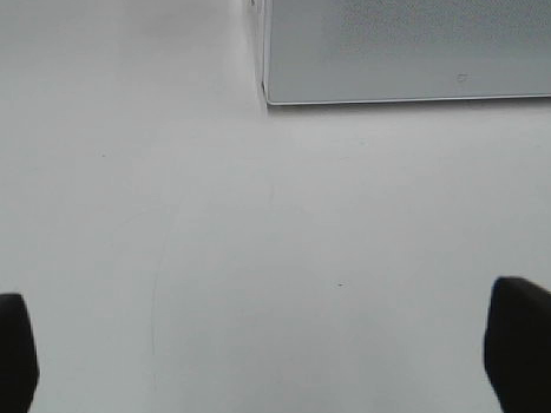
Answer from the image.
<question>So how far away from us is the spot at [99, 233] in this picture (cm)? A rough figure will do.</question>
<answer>46cm from the camera.</answer>
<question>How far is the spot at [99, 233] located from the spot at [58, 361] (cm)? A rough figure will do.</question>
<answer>About 11cm, straight-line.</answer>
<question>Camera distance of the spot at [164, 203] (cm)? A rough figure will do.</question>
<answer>48cm from the camera.</answer>
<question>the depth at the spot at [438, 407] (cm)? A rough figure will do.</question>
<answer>About 38cm from the camera.</answer>
